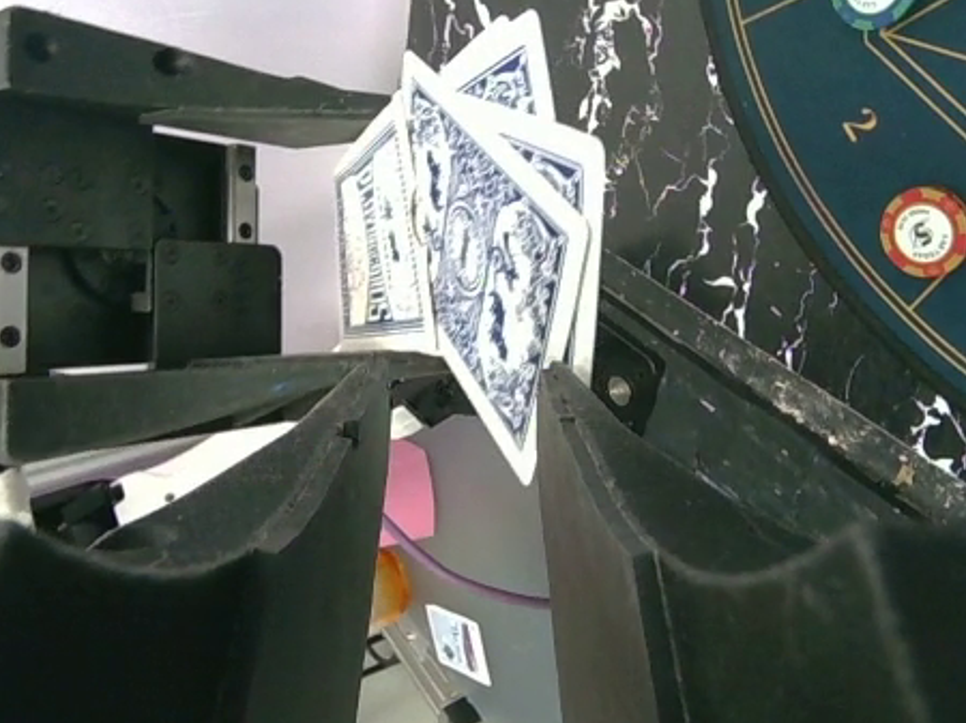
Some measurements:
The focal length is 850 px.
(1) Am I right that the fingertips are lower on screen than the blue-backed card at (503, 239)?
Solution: yes
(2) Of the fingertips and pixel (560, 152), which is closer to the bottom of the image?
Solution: the fingertips
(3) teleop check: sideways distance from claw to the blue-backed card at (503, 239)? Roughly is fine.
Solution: right 8 millimeters
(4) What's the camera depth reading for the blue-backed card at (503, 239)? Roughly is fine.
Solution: 172 millimeters
